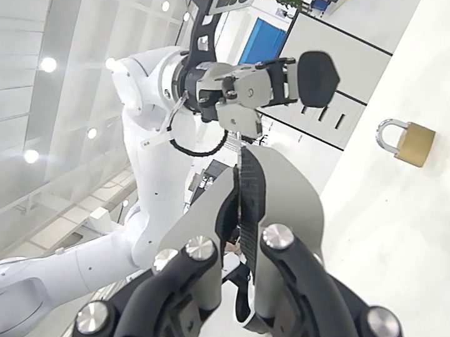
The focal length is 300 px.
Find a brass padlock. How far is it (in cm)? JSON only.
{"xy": [415, 140], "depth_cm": 33.8}
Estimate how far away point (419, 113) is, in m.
0.386
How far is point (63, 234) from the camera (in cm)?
467.0
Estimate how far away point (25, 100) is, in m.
3.577
